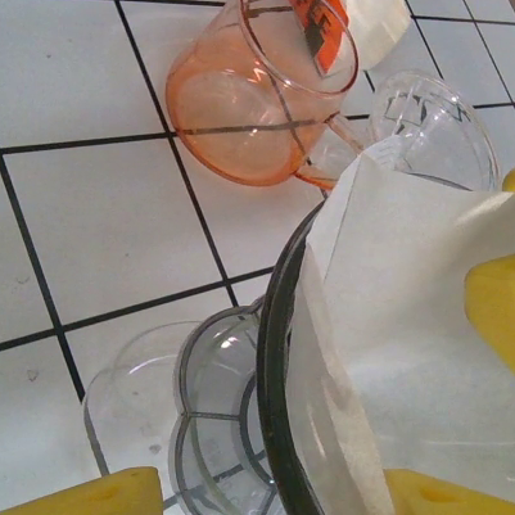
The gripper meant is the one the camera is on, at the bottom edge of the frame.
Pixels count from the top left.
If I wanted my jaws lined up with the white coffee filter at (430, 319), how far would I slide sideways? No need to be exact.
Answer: About 2 in right.
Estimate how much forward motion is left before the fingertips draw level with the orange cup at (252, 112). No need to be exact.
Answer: Close to 12 in.
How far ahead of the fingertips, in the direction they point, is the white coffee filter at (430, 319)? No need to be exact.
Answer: That'd be 2 in.
